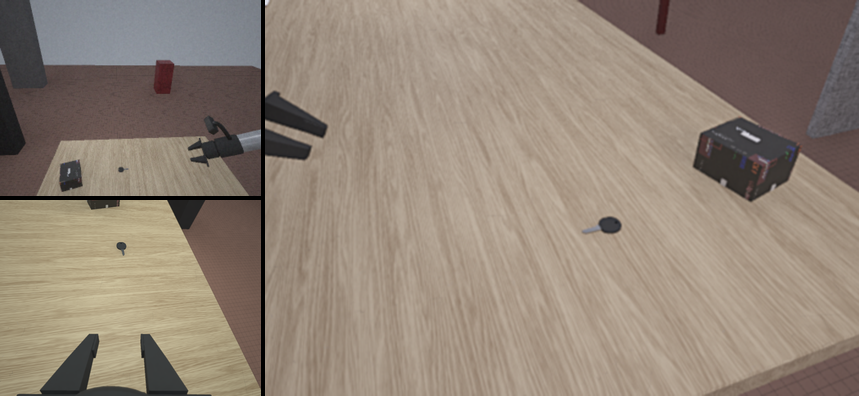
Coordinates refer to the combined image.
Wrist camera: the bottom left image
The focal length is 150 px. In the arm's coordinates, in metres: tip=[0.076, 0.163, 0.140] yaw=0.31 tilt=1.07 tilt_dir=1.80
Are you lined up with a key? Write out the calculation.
Key: at (121, 247)
Where the gripper would land if lowered vertically: (113, 355)
Error right in the image ≈ 0.006 m
Error up in the image ≈ 0.262 m
Image right, in the arm's axes = (cos(yaw), sin(yaw)) = (cos(0.31), sin(0.31)) = (0.952, 0.305)
Image up, in the arm's axes = (-sin(yaw), cos(yaw)) = (-0.305, 0.952)
Move = error right × image right + error up × image up = 0.006 × (0.952, 0.305) + 0.262 × (-0.305, 0.952) = (-0.074, 0.251) m
Target = tip + move = (0.076, 0.163) + (-0.074, 0.251) = (0.002, 0.414) m
Length of the move = √((-0.074)² + 0.251²) = 0.262 m
Lined up (within 0.02 m)? 0.262 ≥ 0.02, so no
